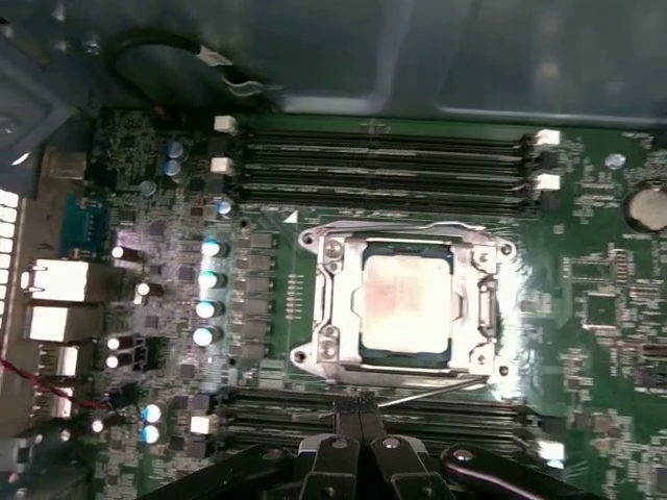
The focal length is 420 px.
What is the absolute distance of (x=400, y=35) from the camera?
0.147 meters

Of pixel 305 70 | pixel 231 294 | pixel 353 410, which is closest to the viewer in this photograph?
pixel 353 410

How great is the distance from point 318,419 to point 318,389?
1.3cm

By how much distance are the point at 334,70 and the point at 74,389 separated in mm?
179

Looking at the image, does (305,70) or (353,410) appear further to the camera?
(305,70)

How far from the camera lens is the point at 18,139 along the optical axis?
0.147 m

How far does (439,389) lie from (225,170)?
13.8cm

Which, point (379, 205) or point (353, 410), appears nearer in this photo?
point (353, 410)

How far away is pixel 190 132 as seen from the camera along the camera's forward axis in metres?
0.207

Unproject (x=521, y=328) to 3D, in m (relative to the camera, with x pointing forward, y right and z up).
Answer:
(0.192, 0.089, -0.035)

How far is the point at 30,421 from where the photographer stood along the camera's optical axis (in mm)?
178

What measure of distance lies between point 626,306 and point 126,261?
0.784ft

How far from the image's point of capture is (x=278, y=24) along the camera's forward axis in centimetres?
14.6

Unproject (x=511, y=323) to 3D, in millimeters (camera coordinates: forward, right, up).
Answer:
(192, 84, -32)

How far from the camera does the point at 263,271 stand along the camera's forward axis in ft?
0.644

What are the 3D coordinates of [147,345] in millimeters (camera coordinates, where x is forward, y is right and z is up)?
(187, -84, -41)

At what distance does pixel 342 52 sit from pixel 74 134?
13.1 cm

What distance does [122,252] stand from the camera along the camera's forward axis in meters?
0.189

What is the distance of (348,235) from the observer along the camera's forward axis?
198 millimetres

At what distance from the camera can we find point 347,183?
19.9cm

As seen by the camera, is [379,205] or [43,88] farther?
[379,205]

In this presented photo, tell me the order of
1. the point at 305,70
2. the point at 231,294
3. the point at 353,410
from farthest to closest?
the point at 231,294 → the point at 305,70 → the point at 353,410

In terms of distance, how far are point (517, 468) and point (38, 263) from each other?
7.48 inches
